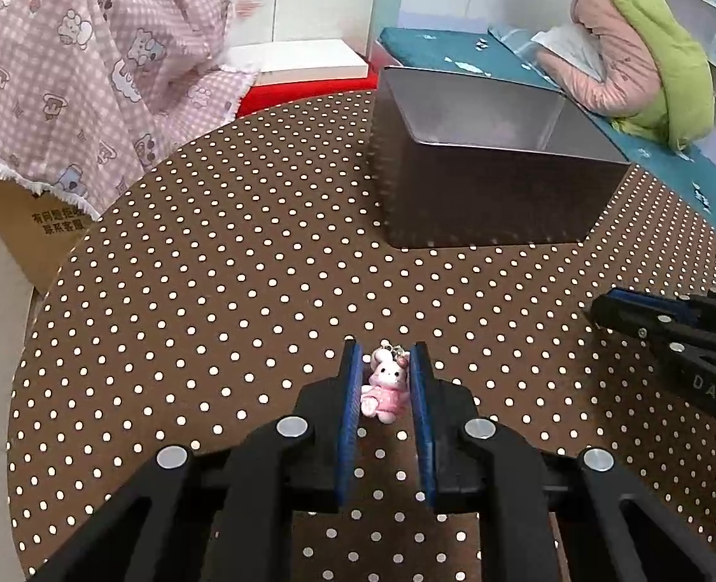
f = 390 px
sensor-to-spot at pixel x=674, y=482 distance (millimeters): 135
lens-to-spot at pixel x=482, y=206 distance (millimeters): 195
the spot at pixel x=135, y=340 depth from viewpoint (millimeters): 163
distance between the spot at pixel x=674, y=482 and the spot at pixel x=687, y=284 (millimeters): 162
